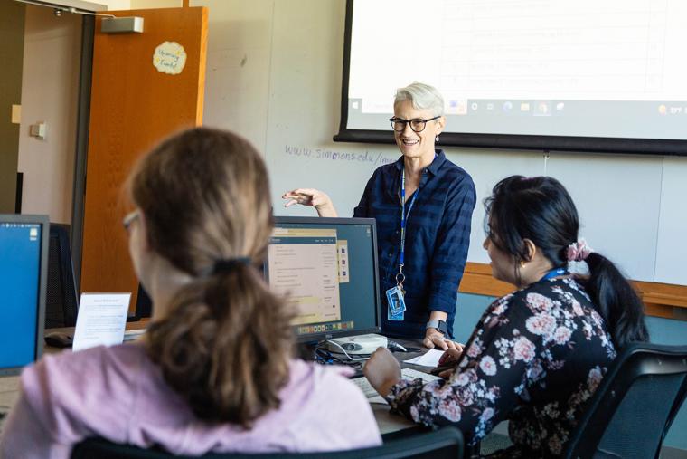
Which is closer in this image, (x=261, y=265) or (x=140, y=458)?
(x=140, y=458)

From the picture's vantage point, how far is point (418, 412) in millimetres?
1502

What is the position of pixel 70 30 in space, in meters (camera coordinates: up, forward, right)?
(1.30, 5.07, -1.78)

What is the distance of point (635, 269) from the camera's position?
3145mm

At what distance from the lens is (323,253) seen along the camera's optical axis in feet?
6.73

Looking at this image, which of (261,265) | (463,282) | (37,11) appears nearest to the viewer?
(261,265)

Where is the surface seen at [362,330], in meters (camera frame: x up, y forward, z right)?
(-0.28, 2.15, 0.05)

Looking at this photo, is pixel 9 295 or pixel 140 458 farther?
pixel 9 295

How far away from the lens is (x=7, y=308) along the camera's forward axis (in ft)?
4.89

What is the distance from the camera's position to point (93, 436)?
2.74ft

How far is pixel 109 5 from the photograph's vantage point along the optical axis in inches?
187

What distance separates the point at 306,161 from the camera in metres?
3.96

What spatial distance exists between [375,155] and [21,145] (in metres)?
3.09

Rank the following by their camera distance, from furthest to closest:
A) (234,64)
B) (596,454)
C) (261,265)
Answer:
(234,64) > (261,265) > (596,454)

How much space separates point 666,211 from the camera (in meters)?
3.09

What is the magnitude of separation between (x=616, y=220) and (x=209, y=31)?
97.1 inches

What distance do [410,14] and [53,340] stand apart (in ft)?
7.53

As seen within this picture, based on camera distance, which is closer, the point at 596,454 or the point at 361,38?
the point at 596,454

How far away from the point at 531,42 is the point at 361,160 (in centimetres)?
98

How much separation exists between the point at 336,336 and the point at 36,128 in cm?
402

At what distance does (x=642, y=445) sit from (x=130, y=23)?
366 cm

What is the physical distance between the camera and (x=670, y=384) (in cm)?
145

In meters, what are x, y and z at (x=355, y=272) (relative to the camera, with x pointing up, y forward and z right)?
(-0.12, 2.15, 0.03)
